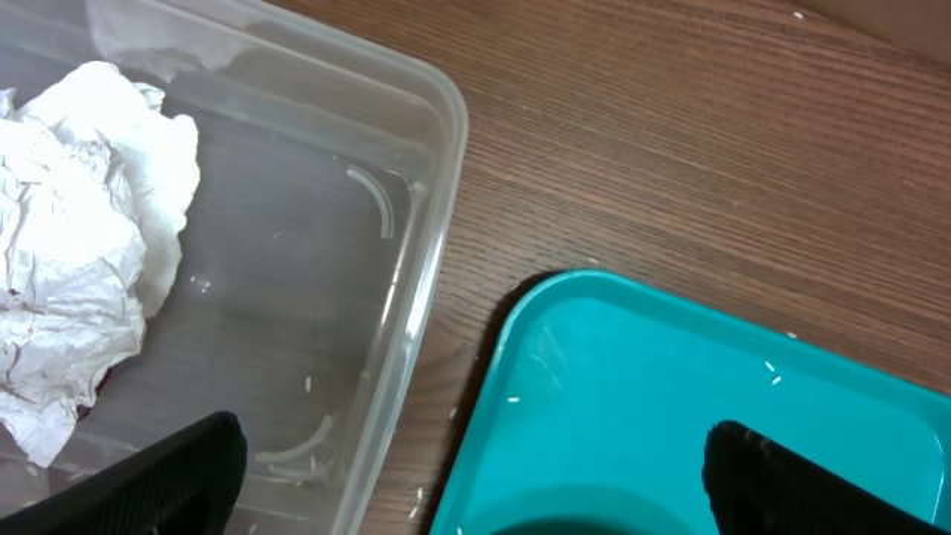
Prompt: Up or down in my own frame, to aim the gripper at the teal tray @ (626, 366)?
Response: down

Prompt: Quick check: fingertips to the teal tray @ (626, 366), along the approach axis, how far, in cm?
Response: 14.1 cm

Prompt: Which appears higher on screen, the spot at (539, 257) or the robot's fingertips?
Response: the spot at (539, 257)

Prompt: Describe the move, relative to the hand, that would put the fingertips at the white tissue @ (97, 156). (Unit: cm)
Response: left 14.6 cm / up 3.0 cm / forward 11.4 cm

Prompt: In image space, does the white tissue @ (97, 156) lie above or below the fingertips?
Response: above

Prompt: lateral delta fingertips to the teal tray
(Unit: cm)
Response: right 8.1 cm

